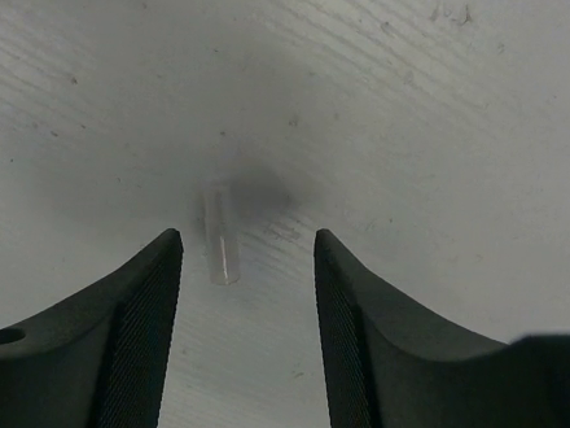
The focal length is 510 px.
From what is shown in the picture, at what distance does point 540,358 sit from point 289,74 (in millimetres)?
124

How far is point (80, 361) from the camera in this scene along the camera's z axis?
0.07m

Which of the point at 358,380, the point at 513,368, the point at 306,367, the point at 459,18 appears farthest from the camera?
the point at 306,367

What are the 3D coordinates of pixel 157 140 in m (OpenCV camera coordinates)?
(-0.039, -0.022, 0.151)

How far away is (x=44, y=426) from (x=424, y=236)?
13.7 cm

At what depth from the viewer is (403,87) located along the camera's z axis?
0.15 metres

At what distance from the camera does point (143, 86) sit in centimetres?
14.4

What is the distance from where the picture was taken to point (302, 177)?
0.16 meters

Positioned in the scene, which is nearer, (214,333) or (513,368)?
(513,368)

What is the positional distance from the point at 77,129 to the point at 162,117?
26 mm

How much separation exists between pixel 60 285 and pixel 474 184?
0.466 feet

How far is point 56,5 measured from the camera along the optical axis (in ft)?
0.44

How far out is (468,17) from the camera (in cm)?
14.5

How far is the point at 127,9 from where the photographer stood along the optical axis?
13.5cm

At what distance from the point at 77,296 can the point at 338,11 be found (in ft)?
0.34

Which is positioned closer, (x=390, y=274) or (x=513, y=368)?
(x=513, y=368)

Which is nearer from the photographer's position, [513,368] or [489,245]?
[513,368]

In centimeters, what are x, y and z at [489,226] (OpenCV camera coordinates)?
(7.0, 0.4, 17.5)

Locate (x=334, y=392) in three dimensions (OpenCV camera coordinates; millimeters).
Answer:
(11, 39, 114)

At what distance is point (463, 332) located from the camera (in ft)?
0.27

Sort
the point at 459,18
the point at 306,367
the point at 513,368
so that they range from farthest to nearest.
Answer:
the point at 306,367
the point at 459,18
the point at 513,368

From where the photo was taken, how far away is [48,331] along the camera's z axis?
80mm

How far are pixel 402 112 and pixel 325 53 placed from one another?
30mm
